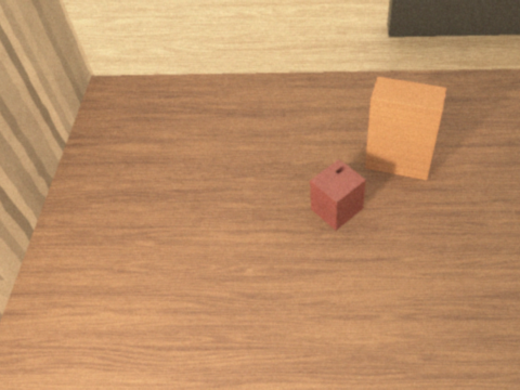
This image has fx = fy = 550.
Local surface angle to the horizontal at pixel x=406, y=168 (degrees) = 90
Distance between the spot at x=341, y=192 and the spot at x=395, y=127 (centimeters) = 13.6
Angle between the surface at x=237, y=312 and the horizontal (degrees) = 0
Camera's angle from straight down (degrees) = 38
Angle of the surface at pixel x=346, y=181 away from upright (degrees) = 90
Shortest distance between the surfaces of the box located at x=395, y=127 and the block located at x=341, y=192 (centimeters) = 6.4
